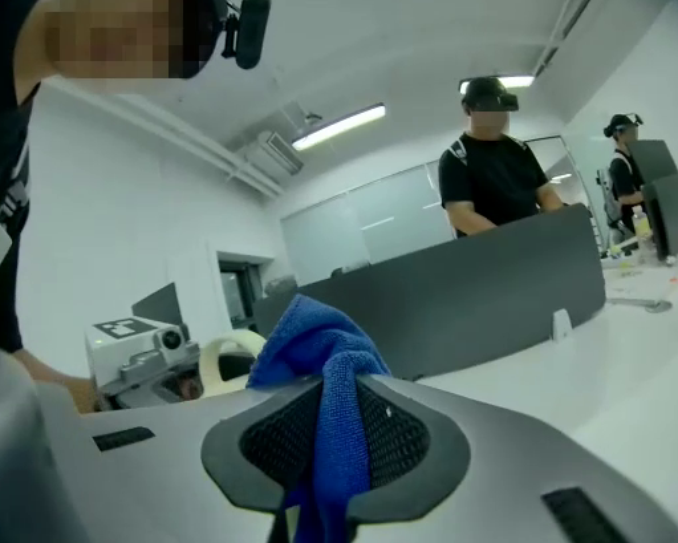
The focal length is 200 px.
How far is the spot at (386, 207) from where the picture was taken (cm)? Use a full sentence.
In this image, the depth of the spot at (386, 207) is roughly 257.8 centimetres.

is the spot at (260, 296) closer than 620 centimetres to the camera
Yep

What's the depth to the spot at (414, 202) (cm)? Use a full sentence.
The distance from the camera to the spot at (414, 202) is 246.2 centimetres.

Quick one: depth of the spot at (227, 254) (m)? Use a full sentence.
The distance from the camera to the spot at (227, 254) is 2.197 metres.

